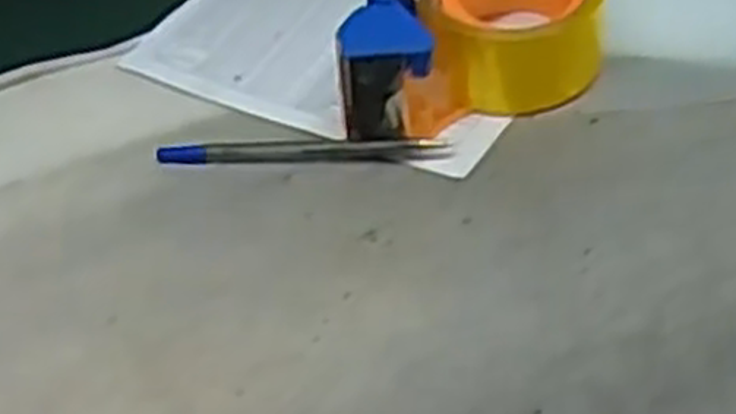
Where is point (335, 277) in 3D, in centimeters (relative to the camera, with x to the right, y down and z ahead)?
(-1.4, 3.0, 47.1)

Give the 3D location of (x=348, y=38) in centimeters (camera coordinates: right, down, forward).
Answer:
(-0.8, -7.5, 50.5)

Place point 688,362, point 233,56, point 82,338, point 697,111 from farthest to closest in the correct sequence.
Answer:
point 233,56
point 697,111
point 82,338
point 688,362

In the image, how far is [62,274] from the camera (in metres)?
0.497

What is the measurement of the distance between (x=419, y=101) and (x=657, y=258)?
0.462ft

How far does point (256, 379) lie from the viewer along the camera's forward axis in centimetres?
43.2

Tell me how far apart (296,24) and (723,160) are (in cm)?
24.5

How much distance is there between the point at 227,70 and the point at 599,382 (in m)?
0.279

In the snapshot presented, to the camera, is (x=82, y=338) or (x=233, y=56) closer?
(x=82, y=338)

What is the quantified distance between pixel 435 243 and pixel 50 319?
16.7 cm

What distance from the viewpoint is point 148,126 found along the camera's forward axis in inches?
22.58

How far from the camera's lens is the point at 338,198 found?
511 millimetres

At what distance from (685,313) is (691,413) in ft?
0.157

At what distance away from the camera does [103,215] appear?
20.68 inches

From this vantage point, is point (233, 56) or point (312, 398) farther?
point (233, 56)

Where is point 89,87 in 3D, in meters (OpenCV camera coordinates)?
(-0.146, -0.062, 0.598)

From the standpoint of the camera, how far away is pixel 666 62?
55.2cm

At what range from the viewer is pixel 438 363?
42.8 cm

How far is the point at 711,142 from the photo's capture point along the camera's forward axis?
0.505m

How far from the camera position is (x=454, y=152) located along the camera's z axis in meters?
0.526

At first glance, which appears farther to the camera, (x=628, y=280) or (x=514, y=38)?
(x=514, y=38)

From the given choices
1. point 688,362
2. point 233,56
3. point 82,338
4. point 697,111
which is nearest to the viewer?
point 688,362

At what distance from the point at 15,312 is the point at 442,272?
0.606 feet
